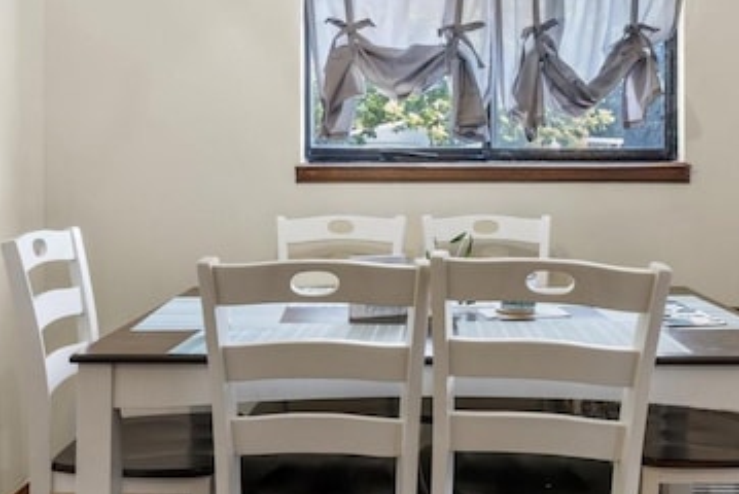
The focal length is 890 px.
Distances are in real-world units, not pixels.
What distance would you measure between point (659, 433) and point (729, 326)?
12.1 inches

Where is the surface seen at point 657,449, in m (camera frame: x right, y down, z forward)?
(0.66, 0.46, 2.00)

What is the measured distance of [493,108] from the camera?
309 centimetres

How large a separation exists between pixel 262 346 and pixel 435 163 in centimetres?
159

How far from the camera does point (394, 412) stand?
8.29 feet

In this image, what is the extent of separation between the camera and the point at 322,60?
3.14 m

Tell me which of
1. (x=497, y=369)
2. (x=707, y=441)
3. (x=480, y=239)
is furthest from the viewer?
(x=480, y=239)

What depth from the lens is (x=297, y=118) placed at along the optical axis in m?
3.14

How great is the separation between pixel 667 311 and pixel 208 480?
3.83 ft

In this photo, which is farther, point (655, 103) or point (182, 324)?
point (655, 103)

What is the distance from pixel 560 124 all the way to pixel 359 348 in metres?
1.73

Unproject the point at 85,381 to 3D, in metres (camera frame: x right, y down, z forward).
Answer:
(-0.55, 0.26, 1.87)

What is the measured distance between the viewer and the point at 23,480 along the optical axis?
10.3 ft

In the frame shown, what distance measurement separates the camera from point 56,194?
3.24 meters

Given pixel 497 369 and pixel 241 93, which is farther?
pixel 241 93

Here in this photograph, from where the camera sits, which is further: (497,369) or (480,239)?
(480,239)

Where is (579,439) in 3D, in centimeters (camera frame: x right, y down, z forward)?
(39, 36, 166)

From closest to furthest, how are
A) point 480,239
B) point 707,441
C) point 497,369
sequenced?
1. point 497,369
2. point 707,441
3. point 480,239

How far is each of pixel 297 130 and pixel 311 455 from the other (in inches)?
55.7

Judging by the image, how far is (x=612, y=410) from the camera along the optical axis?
8.19 feet

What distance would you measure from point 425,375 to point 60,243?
1100 millimetres

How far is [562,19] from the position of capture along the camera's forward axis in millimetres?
2985

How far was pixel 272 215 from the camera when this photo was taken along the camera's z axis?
3177 mm
